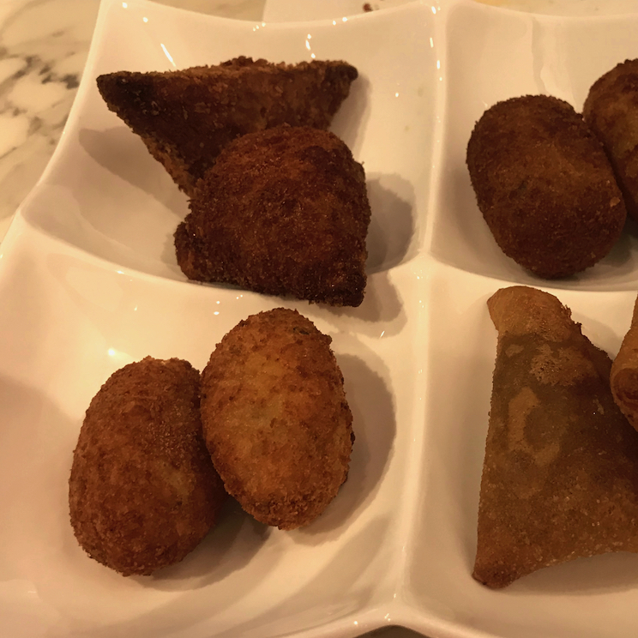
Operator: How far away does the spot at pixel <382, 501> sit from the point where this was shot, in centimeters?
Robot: 23.4
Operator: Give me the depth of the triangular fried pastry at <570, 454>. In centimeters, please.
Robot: 21.5
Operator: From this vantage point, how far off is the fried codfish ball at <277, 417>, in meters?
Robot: 0.221
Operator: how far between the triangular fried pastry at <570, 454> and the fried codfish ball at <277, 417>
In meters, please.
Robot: 0.076
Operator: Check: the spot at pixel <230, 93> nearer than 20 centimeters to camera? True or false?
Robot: False.
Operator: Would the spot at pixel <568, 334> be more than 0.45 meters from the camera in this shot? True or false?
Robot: False.
